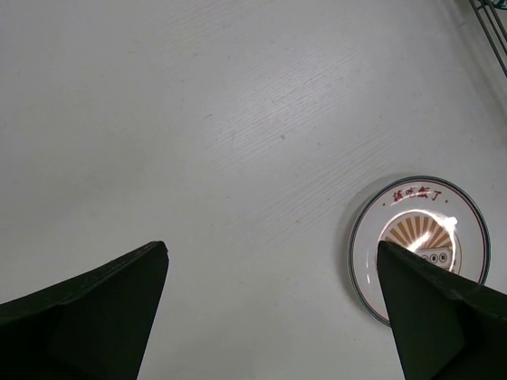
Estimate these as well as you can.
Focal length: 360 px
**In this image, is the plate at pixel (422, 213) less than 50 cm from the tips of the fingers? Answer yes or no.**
Yes

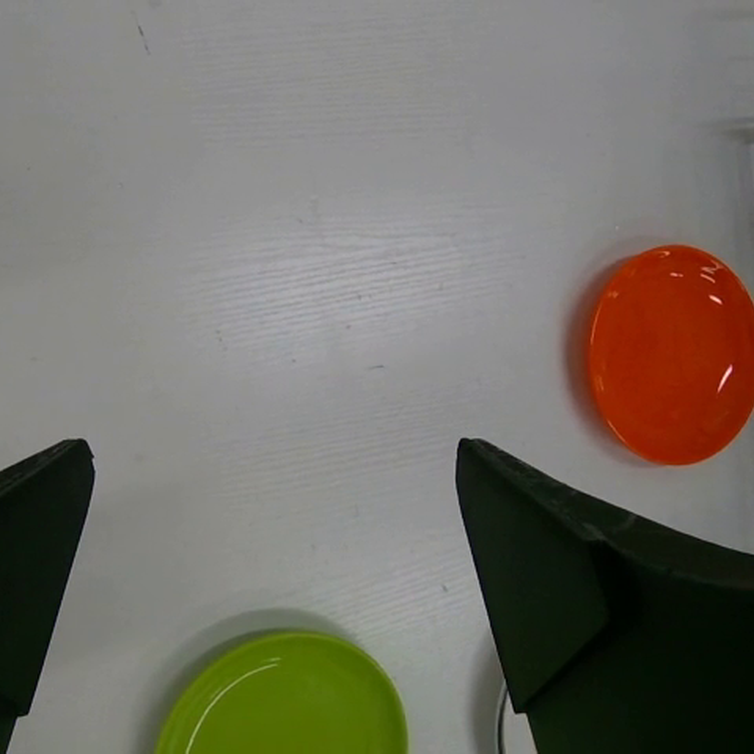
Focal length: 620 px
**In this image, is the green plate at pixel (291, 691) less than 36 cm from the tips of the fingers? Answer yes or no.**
Yes

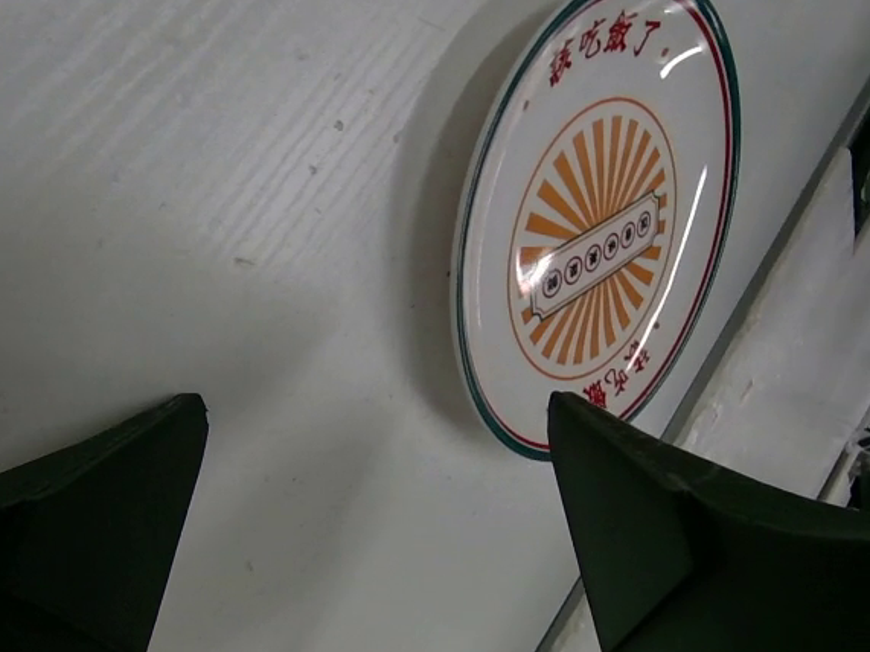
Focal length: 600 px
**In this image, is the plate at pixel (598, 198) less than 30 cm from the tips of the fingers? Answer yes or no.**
Yes

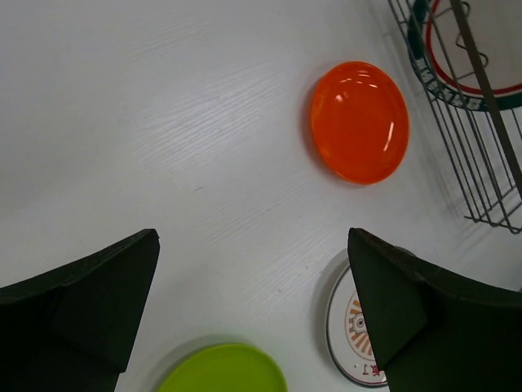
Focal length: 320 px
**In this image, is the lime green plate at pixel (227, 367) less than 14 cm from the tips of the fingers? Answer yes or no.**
No

